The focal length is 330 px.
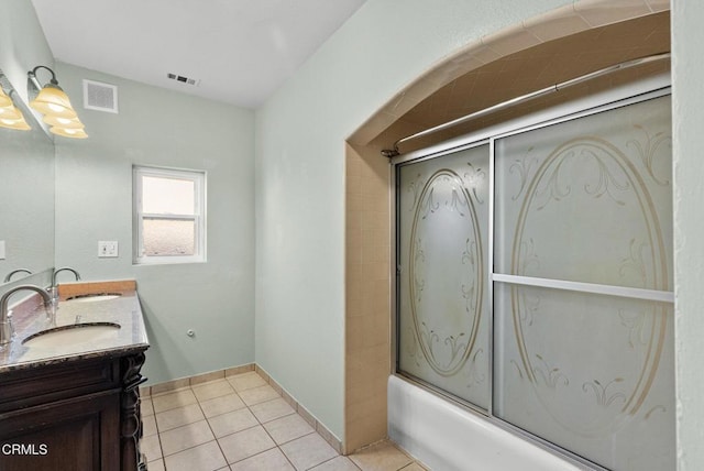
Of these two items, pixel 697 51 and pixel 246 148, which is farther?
pixel 246 148

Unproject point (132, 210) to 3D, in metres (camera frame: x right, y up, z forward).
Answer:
(-1.88, 0.21, 2.83)

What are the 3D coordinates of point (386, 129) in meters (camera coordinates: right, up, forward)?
(0.23, 0.69, 2.16)

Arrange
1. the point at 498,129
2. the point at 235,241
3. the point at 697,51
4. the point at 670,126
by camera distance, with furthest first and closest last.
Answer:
the point at 235,241 > the point at 498,129 > the point at 670,126 > the point at 697,51

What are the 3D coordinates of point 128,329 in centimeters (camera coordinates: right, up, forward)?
(-102, -43, 151)

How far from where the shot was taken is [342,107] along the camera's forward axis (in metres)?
2.11

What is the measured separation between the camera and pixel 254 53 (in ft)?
7.88

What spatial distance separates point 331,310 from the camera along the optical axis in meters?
2.22

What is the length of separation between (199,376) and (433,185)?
2.73 metres

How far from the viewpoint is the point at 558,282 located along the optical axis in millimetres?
1394

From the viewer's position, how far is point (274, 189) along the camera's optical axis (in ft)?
9.89

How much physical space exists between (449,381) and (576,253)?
101 centimetres

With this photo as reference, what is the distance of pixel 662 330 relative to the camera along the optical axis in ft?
3.74

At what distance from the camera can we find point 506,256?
1.61 m

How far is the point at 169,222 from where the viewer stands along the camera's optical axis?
121 inches

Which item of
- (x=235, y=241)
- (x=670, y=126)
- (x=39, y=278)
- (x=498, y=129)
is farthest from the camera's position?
(x=235, y=241)

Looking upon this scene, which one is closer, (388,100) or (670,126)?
(670,126)

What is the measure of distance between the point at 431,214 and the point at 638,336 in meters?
1.13

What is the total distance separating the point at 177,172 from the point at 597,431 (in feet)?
11.2

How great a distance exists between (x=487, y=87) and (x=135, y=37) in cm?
234

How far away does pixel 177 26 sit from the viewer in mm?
2105

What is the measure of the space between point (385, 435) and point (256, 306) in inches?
70.0

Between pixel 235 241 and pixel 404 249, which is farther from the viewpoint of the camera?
pixel 235 241
